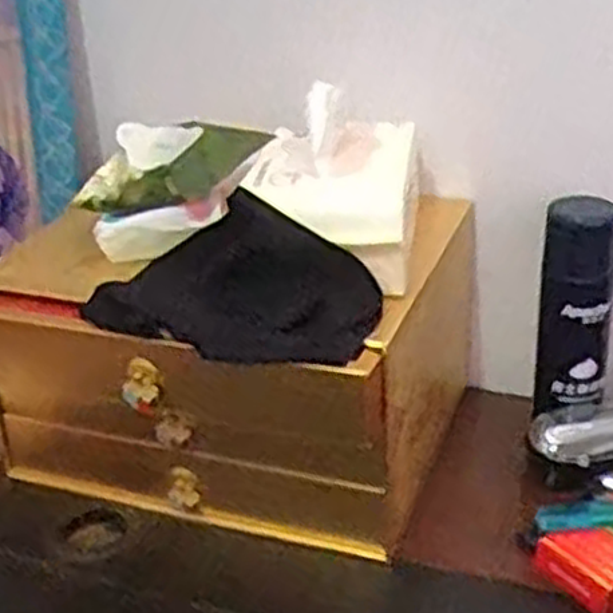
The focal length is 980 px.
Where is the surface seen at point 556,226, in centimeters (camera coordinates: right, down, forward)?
(17.5, -5.6, 69.1)

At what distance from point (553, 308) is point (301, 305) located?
212 millimetres

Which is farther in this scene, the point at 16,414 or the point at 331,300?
the point at 16,414

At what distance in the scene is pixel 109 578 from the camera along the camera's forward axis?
2.111 feet

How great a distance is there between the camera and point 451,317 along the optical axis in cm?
73.6

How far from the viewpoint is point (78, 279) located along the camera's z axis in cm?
71.1

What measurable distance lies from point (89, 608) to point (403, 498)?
214mm

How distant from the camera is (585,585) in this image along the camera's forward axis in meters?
0.611

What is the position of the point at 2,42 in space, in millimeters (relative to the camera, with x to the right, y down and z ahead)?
(-260, -226, 834)

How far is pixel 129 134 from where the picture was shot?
724 mm

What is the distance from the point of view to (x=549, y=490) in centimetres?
72.2

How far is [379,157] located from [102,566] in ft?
1.074

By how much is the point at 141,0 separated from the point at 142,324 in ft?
1.194

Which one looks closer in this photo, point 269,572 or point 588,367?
point 269,572

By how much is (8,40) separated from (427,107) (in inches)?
18.04

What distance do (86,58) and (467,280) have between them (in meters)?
0.376

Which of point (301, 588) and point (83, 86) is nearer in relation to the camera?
point (301, 588)

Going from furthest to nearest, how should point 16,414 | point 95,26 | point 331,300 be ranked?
point 95,26 > point 16,414 > point 331,300

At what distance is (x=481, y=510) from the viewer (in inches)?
34.62

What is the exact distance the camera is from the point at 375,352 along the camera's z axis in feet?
1.896

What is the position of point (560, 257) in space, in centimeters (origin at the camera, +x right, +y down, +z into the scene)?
(17.9, -3.5, 69.6)

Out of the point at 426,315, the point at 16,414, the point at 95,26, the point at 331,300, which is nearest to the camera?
the point at 331,300

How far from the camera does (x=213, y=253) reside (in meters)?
0.623
